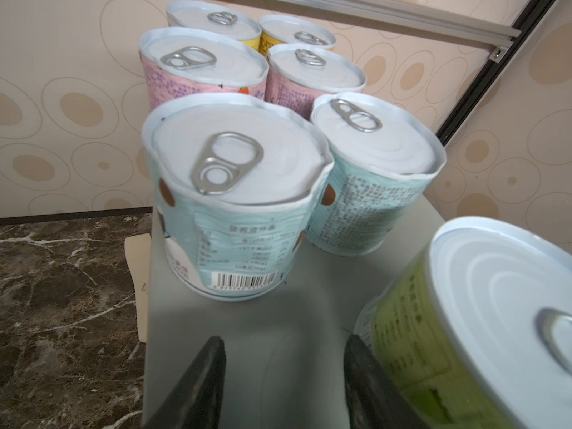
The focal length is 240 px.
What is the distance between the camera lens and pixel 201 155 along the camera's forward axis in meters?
0.086

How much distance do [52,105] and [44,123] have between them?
0.130 ft

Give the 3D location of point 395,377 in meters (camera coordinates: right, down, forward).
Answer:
(0.039, 0.054, 0.085)

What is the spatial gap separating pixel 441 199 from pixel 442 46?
411 mm

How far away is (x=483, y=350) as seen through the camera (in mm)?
63

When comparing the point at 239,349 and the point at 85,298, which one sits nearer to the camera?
the point at 239,349

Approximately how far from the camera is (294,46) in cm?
19.6

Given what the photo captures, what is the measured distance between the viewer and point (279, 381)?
0.332 ft

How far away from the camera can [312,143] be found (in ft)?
0.364

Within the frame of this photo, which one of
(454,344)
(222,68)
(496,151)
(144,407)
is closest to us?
(454,344)

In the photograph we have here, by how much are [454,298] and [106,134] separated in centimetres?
57.2

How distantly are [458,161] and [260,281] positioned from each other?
0.809m

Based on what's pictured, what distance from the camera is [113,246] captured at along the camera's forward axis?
486 millimetres

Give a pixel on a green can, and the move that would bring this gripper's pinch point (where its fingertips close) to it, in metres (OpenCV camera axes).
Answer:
(481,334), offset (0.055, -0.020, -0.028)

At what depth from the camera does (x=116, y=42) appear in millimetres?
364

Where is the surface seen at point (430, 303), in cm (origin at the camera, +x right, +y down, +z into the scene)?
(4.2, 2.4, 7.1)

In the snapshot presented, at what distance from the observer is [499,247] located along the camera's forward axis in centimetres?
9.1

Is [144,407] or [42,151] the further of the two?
[42,151]
